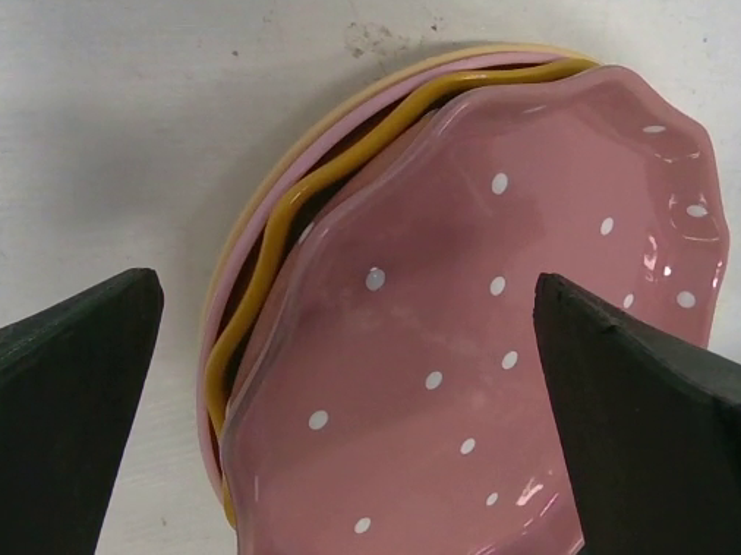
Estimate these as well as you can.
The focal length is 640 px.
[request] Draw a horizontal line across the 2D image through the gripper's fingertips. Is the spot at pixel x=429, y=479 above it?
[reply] No.
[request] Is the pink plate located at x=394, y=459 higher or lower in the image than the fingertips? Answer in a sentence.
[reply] In the image, the pink plate located at x=394, y=459 appears lower than the fingertips.
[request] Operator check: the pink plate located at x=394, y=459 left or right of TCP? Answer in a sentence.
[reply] From the hand's current position, the pink plate located at x=394, y=459 is to the right.
